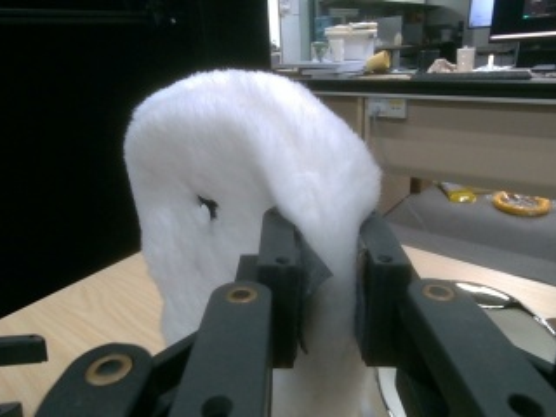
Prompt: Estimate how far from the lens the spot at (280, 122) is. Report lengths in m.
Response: Estimated at 0.093 m.

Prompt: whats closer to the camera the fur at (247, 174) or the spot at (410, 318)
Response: It looks like the spot at (410, 318) is nearer.

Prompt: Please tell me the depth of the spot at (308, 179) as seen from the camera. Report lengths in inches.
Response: It's about 3.6 in away.

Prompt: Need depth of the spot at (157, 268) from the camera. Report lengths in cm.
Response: About 14.7 cm.

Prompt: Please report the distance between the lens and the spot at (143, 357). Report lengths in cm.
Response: Around 5.9 cm.

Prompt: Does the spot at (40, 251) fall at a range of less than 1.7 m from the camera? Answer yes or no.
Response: yes

